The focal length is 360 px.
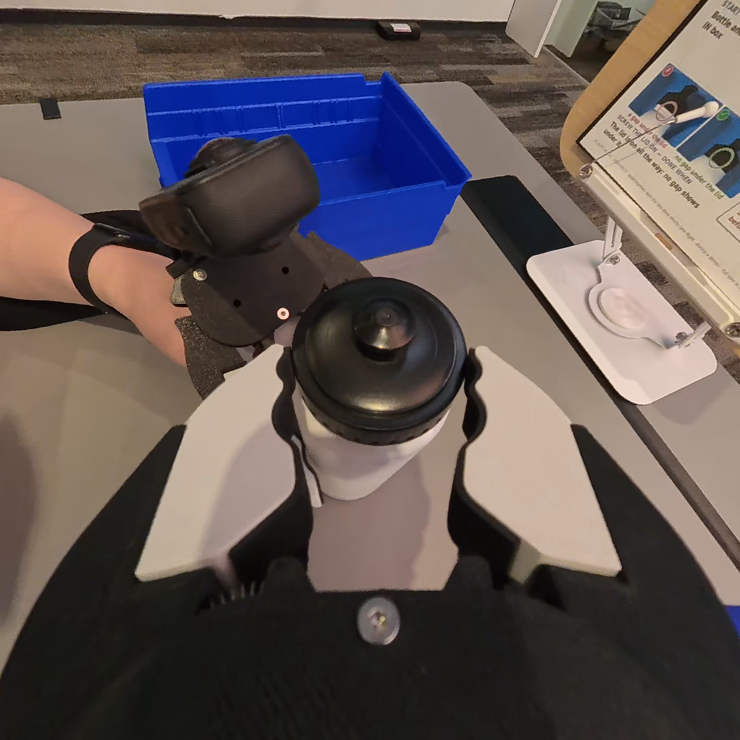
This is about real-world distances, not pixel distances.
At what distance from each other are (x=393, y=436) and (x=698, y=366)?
49.0cm

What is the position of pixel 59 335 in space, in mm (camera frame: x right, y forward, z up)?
(-287, 349, 31)

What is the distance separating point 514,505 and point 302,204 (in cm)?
10.8

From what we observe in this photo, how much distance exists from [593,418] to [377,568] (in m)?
0.268

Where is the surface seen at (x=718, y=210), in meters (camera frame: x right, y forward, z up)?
(0.278, 0.277, 0.127)

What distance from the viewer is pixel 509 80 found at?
93.80 inches

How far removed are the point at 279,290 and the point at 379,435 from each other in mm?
104

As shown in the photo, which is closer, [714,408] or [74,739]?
[74,739]

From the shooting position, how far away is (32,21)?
1.902 meters

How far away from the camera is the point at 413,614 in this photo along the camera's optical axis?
5.1cm

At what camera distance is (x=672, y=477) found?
35.4cm

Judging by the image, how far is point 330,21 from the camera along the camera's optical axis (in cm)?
236.0

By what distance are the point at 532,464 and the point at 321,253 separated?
0.165 metres

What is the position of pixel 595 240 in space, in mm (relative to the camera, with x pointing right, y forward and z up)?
(327, 510, 187)

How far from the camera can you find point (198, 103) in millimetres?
406

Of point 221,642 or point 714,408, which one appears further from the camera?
point 714,408

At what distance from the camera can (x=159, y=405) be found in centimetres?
33.0

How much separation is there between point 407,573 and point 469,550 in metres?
0.248

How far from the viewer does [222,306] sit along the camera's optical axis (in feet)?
0.596

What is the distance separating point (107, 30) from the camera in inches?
77.80
